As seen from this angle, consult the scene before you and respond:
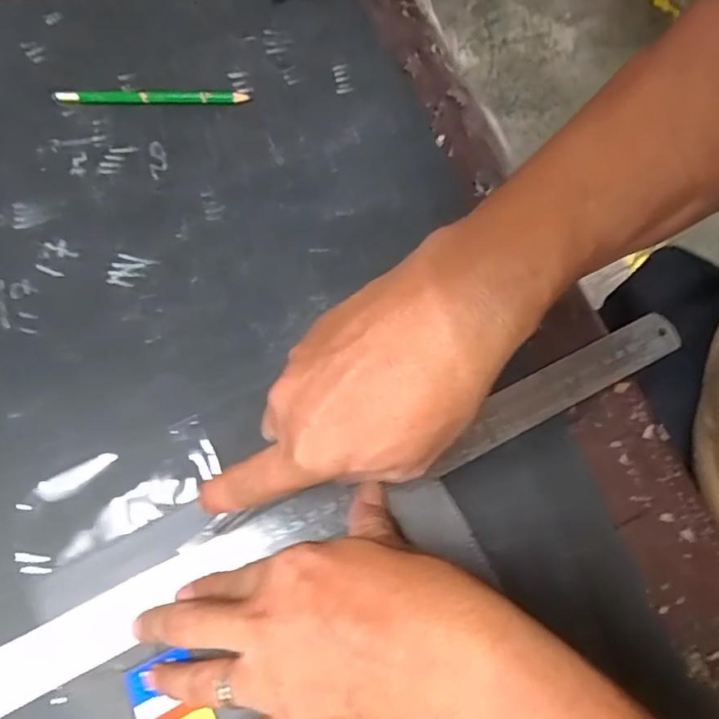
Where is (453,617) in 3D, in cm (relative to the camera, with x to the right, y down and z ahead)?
(3.4, 9.2, 21.2)

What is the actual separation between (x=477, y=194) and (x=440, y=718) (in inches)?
12.99

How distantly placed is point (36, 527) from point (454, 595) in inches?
9.19

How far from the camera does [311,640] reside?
0.228 meters

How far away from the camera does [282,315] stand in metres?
0.371

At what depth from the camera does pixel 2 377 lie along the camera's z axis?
0.350 metres

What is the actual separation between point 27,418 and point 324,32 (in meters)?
0.359

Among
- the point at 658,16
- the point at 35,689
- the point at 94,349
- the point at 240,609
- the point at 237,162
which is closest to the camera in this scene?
the point at 240,609

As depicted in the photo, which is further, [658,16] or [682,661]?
[658,16]

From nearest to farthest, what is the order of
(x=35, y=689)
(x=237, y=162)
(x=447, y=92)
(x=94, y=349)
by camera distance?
1. (x=35, y=689)
2. (x=94, y=349)
3. (x=237, y=162)
4. (x=447, y=92)

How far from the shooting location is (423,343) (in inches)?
8.81

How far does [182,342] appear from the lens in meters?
0.362

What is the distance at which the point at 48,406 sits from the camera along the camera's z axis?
346 mm

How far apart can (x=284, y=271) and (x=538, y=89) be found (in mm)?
1458

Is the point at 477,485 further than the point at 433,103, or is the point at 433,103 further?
the point at 433,103

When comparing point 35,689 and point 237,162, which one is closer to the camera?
point 35,689

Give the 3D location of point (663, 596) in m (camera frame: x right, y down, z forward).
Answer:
(0.167, 0.130, 0.325)

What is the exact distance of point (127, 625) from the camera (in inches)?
11.93

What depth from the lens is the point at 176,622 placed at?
0.262 m

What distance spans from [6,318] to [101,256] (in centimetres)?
6.8

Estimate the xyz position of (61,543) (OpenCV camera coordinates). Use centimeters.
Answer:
(-16.0, 9.9, 31.9)

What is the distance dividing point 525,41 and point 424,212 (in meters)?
1.530

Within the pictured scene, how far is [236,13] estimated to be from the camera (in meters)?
0.474
